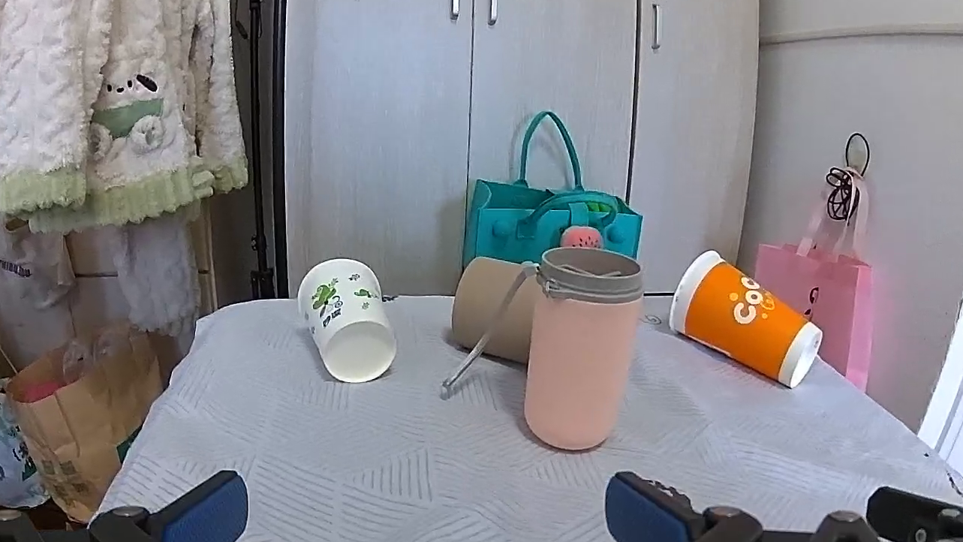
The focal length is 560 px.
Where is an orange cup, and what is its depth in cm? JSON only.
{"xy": [720, 307], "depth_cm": 44.4}
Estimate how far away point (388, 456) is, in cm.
31.7
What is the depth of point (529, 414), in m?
0.333
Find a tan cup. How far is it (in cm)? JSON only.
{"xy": [486, 280], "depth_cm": 41.6}
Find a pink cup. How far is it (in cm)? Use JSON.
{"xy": [586, 314], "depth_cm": 28.4}
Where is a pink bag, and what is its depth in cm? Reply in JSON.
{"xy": [828, 287], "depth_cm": 82.0}
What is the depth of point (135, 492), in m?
0.263
